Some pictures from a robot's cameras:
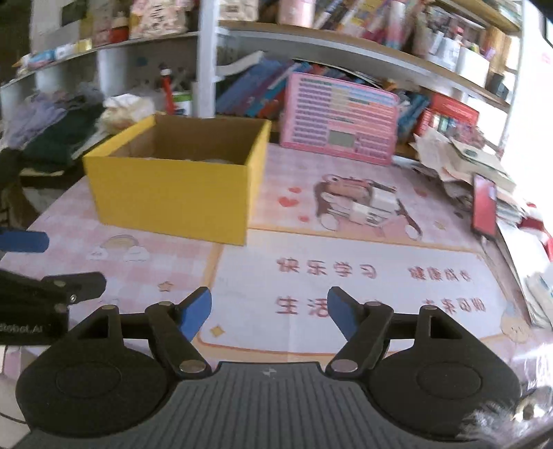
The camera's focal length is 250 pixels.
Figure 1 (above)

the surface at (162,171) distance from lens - 11.2 inches.
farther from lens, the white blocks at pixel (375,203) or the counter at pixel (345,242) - The white blocks.
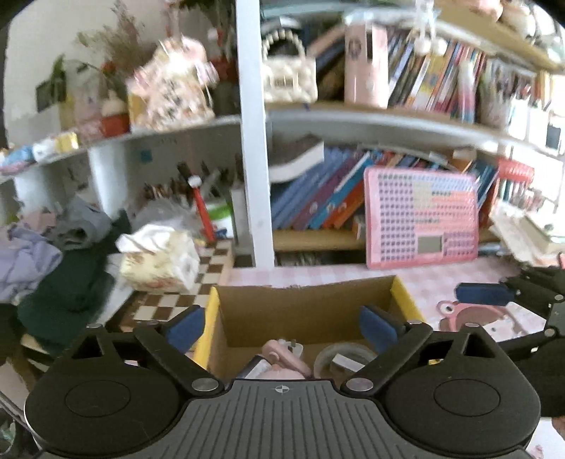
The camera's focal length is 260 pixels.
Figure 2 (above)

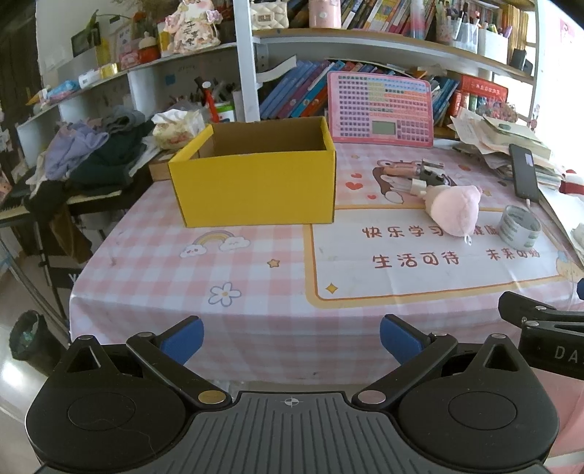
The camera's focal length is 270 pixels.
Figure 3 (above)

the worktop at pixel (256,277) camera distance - 13.2 inches.
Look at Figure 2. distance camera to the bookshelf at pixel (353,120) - 21.6 inches.
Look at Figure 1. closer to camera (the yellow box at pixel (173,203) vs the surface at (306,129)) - The yellow box at pixel (173,203).
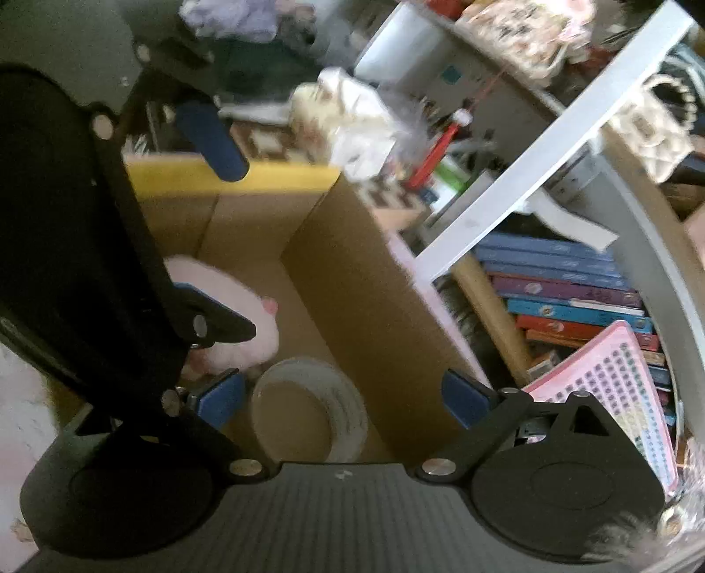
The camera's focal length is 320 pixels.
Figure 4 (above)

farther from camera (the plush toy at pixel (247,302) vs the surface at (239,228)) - The surface at (239,228).
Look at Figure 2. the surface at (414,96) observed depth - 18.5 inches.
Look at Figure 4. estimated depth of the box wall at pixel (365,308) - 9.8 inches.
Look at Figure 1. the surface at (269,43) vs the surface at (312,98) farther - The surface at (269,43).
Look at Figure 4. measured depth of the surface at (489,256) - 18.4 inches.
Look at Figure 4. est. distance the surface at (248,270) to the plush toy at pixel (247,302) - 3.6 inches.
